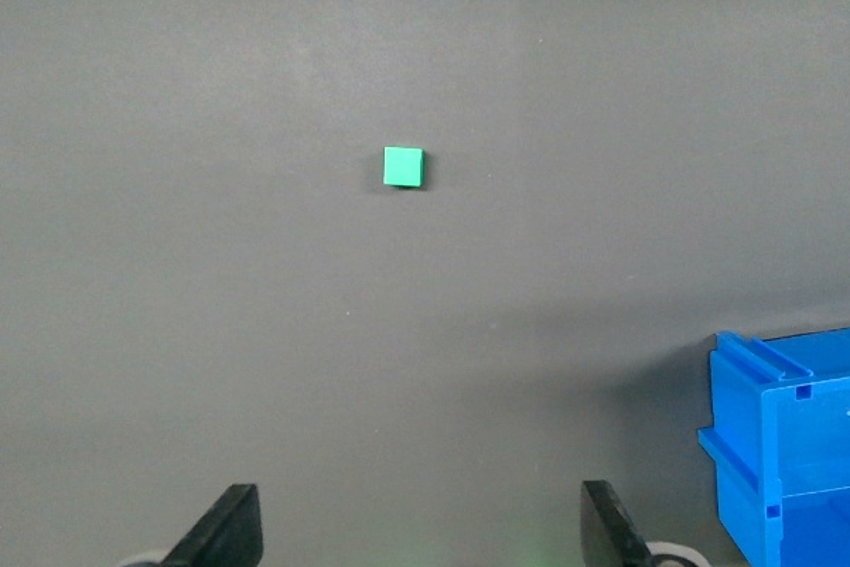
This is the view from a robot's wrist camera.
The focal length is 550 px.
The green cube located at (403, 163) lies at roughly 54 centimetres from the camera.
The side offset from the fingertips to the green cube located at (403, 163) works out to 4 centimetres to the left.
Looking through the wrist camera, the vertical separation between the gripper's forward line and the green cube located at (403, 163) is 18 centimetres up.
